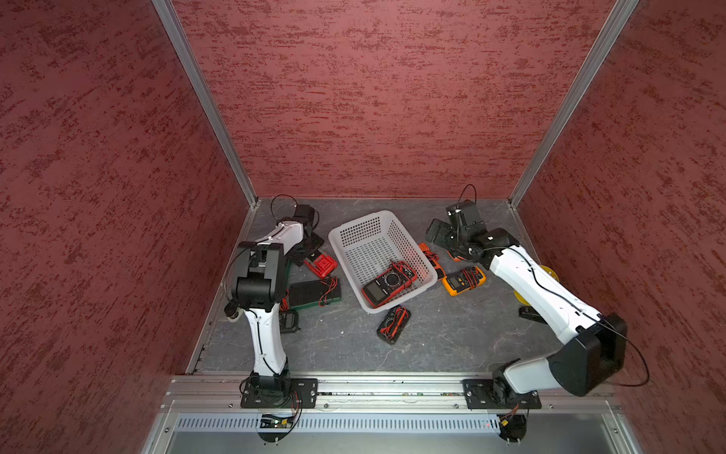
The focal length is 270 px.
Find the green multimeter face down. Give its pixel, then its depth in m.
(328, 289), 0.910 m
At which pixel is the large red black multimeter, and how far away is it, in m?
(400, 275), 0.937 m
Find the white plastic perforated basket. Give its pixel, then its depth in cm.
(385, 243), 107.2 cm
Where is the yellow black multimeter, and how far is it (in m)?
(456, 283), 0.939 m
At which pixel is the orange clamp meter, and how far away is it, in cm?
(433, 257), 98.3 cm
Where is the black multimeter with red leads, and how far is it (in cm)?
(393, 325), 83.3 cm
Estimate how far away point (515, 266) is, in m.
0.513
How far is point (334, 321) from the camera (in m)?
0.890
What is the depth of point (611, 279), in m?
0.771
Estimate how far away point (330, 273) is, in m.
0.978
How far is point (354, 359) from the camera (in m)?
0.816
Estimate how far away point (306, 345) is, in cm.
84.1
